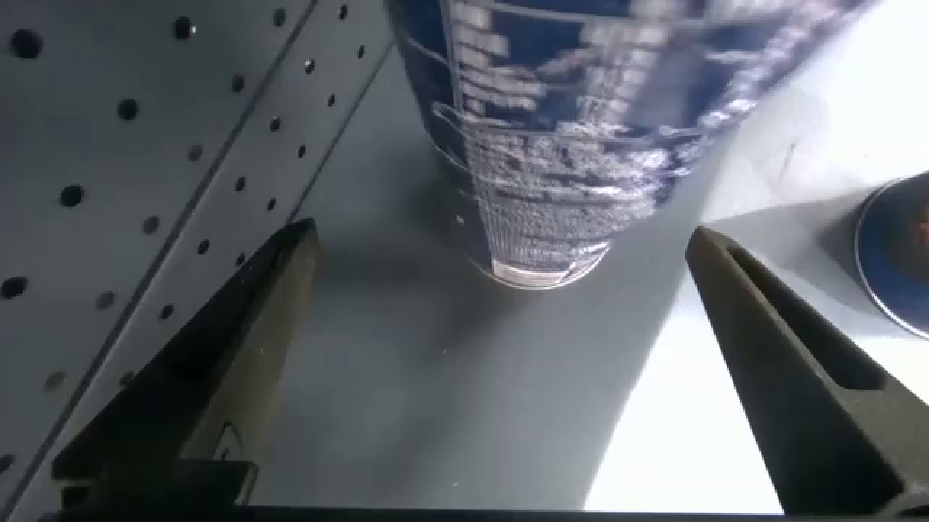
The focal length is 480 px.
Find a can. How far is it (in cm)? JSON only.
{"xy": [891, 231], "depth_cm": 17.5}
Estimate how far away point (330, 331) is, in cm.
18.9
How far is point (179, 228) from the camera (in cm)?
14.3
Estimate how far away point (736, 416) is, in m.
0.182
